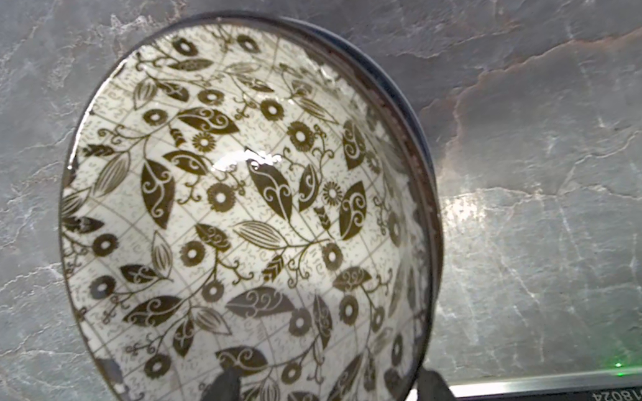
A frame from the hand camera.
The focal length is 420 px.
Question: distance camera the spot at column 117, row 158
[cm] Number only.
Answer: 14.1

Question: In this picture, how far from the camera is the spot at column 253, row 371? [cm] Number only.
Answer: 14.9

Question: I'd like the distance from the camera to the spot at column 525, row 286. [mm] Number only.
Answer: 198

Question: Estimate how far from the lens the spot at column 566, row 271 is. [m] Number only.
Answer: 0.192

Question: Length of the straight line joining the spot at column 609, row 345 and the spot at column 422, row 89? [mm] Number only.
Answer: 142

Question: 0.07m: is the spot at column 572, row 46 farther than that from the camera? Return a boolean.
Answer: True

